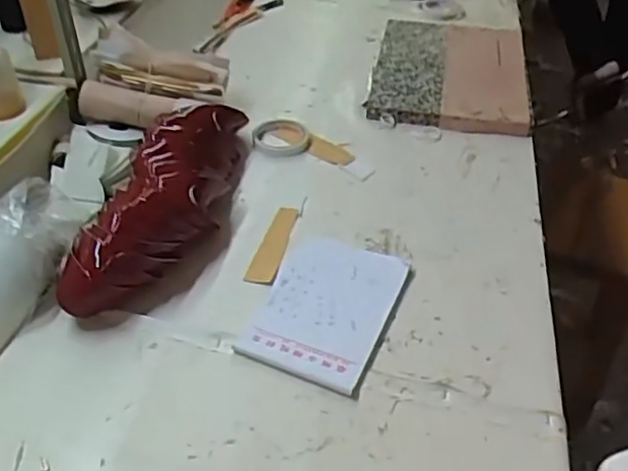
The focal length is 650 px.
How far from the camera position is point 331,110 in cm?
116.8

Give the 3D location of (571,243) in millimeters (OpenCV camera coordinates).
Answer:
(480, 14, 1213)

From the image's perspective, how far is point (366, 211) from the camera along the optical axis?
939 mm

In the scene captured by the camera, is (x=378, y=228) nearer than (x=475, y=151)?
Yes

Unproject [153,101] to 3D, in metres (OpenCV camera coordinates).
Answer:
(-0.264, -0.222, 1.074)

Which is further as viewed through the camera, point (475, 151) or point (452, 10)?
point (452, 10)

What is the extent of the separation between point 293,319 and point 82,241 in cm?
26.2

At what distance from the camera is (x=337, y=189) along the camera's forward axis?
99.3 centimetres

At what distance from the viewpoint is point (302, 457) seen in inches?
25.24

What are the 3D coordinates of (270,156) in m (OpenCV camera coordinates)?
(-0.072, -0.130, 1.072)

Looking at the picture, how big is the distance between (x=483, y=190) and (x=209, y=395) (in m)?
0.544

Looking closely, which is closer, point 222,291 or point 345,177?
point 222,291

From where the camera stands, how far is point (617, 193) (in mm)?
1355

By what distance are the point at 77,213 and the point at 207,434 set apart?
1.260 ft

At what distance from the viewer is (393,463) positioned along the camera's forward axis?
25.15 inches

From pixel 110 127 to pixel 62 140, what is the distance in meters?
0.078

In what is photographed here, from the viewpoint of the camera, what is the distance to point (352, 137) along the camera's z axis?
110.4cm

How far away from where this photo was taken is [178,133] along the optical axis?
929mm

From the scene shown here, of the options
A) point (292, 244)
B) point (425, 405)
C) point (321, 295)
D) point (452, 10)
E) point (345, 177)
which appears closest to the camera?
point (425, 405)

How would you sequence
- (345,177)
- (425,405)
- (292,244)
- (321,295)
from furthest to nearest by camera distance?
(345,177) → (292,244) → (321,295) → (425,405)

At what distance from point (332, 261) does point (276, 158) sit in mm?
273

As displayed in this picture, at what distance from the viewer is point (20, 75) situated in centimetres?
111.9

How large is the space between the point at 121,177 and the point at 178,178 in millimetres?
164
